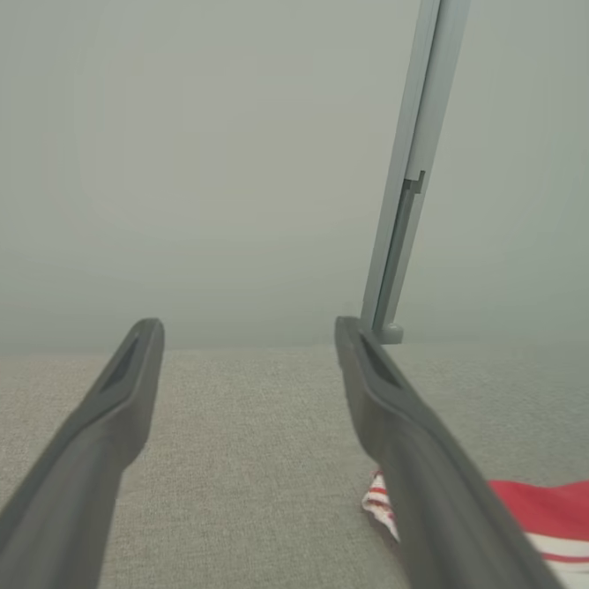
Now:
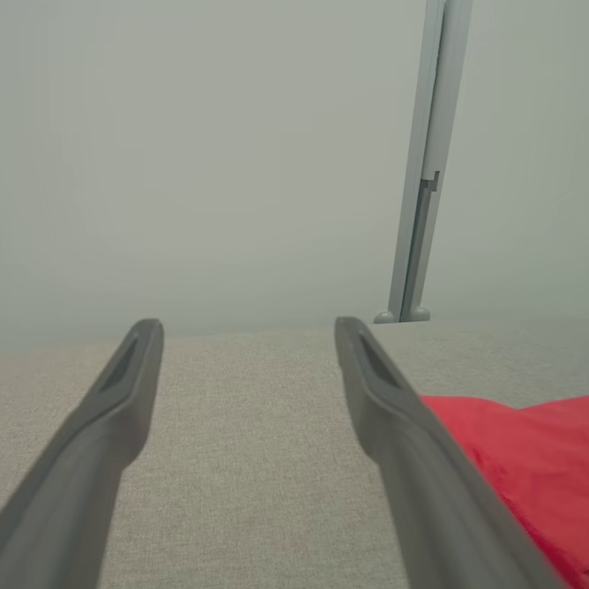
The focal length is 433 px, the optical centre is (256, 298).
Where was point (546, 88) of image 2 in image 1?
[543, 88]
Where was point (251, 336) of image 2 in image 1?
[200, 357]
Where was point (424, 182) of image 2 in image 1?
[407, 182]
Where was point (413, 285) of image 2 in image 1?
[388, 298]
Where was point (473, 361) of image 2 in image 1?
[488, 404]
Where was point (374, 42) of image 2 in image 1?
[363, 13]
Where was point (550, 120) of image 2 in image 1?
[544, 124]
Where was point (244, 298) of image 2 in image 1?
[195, 304]
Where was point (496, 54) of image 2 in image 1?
[495, 43]
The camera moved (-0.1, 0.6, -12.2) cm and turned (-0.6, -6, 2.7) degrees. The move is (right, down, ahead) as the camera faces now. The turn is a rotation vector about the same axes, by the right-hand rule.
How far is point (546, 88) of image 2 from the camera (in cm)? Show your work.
Same point in image 1: (543, 88)
Lens distortion: too large to triangulate
Depth: about 73.5 cm
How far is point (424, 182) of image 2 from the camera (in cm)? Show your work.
Same point in image 1: (407, 182)
Lens distortion: small
Without the rotation = (407, 182) rotated by (0.6, 6, -2.7) degrees = (454, 164)
Disparity in x = 454 - 424 = 30 px
Pixels from centre = 454 - 256 = 198 px
Depth = (focal length * move right - pixels from centre * move ahead) / disparity = (433 * (-0.1) - 198 * (-12.2)) / 30 = (-43.3 - (-2415.6)) / 30 = 2372.3 / 30 = 79.1 cm
